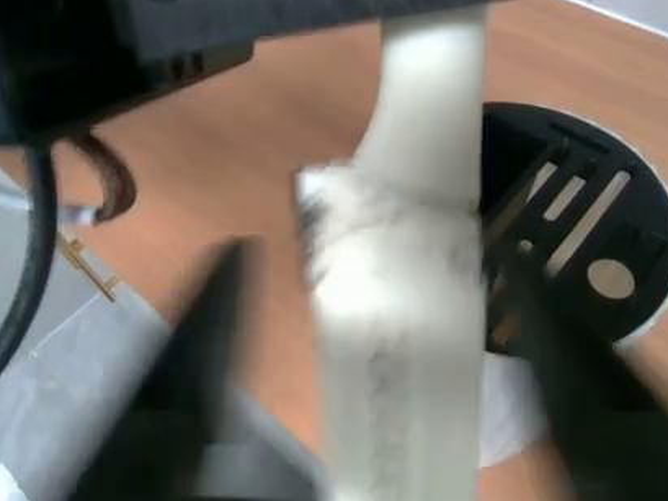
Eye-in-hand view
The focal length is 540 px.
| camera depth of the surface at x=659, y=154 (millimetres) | 531 |
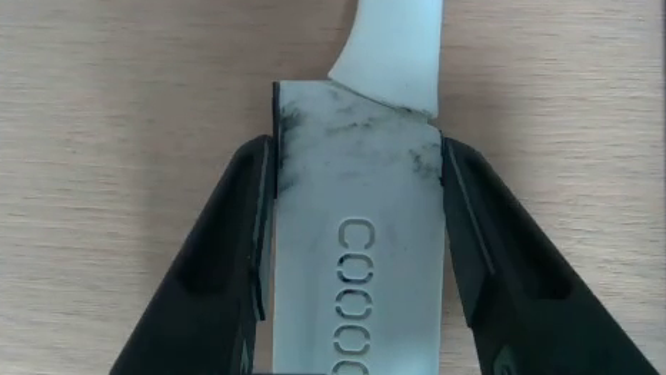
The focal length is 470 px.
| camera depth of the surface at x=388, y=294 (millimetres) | 121 |
